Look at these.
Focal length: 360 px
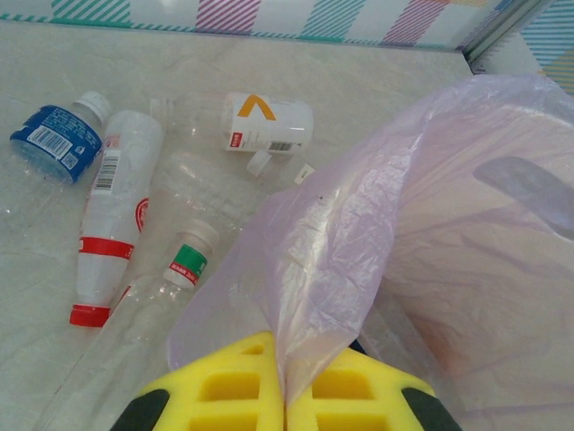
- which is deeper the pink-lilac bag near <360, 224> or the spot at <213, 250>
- the spot at <213, 250>
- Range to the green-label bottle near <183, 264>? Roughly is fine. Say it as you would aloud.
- thirty-two centimetres
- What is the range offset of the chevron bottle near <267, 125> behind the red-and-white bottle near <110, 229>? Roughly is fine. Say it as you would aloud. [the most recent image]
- nine centimetres
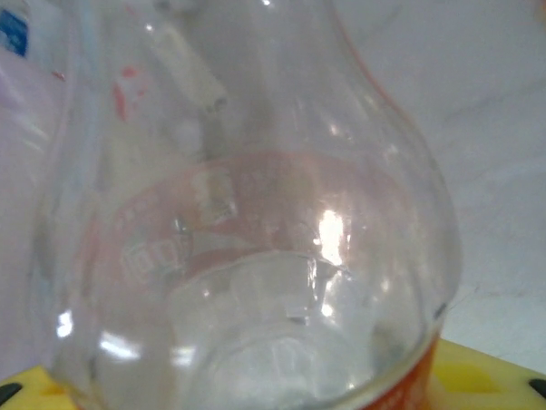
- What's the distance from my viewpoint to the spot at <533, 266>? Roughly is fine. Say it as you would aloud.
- thirty-one centimetres
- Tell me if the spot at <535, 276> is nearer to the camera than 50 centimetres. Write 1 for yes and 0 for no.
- 1
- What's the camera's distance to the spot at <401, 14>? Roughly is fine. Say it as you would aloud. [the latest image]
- thirty-six centimetres
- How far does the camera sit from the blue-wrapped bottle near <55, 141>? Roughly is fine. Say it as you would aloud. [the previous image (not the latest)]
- thirty-one centimetres
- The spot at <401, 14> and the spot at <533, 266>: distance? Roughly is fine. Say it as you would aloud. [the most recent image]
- twenty-seven centimetres
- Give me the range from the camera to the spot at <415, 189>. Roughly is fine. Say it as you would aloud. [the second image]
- thirty-five centimetres
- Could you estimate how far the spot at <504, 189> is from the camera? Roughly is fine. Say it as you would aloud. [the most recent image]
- thirty-two centimetres
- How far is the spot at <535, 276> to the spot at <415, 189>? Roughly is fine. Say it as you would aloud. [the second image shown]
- twelve centimetres
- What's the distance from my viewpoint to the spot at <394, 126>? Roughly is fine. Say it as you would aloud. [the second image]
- thirty-six centimetres
